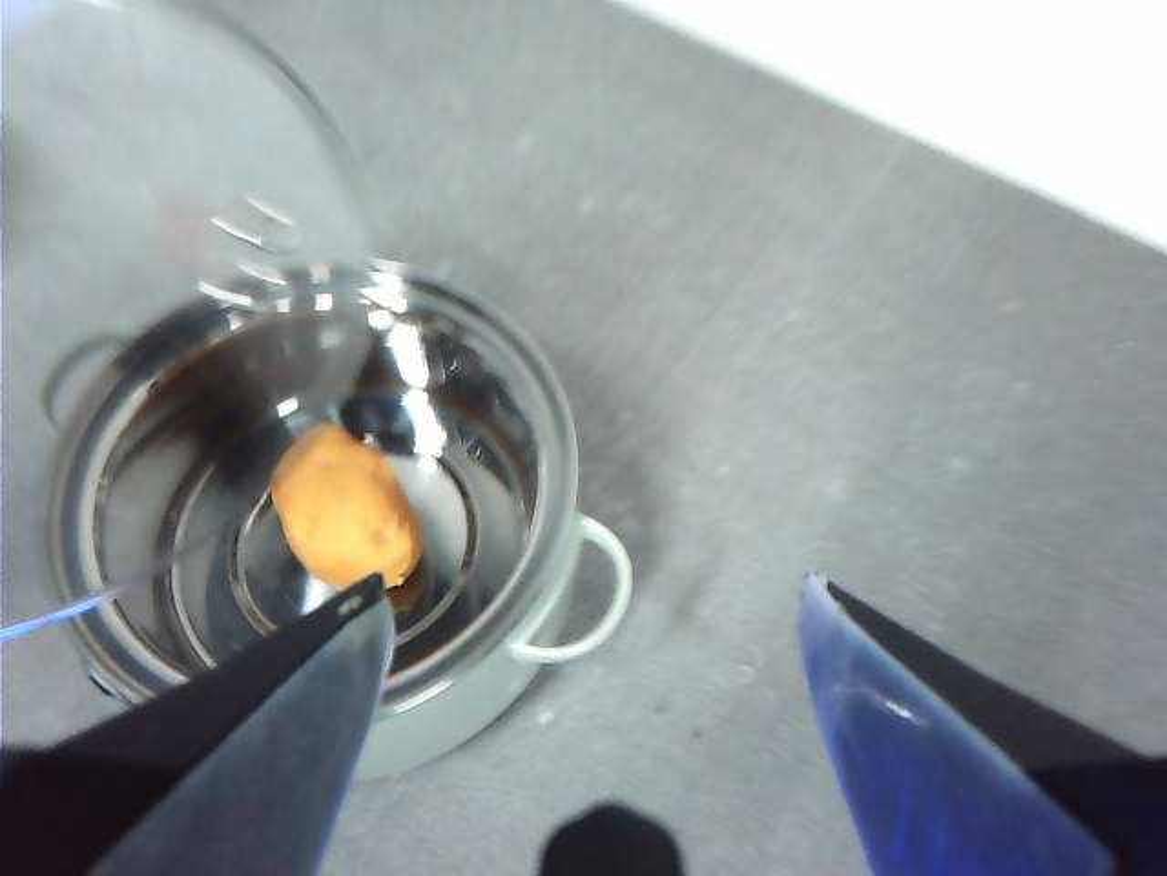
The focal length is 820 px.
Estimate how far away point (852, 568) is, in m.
0.514
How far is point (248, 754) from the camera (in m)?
0.082
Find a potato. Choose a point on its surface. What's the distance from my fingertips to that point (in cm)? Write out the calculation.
Where the fingertips would meet: pixel (597, 594), depth ≈ 13.4 cm
Potato: pixel (349, 510), depth ≈ 40.0 cm
Forward = object depth - fingertip depth = 40.0 - 13.4 = 26.6 cm
Right of the fingertips ≈ -12.1 cm
Down from the fingertips ≈ 1.0 cm
Total distance = sqrt(forward^2 + right^2 + down^2) = sqrt(26.6^2 + (-12.1)^2 + 1.0^2) = 29.2 cm
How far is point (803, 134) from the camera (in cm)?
68.9
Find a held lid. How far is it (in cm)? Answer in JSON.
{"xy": [185, 203], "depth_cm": 61.7}
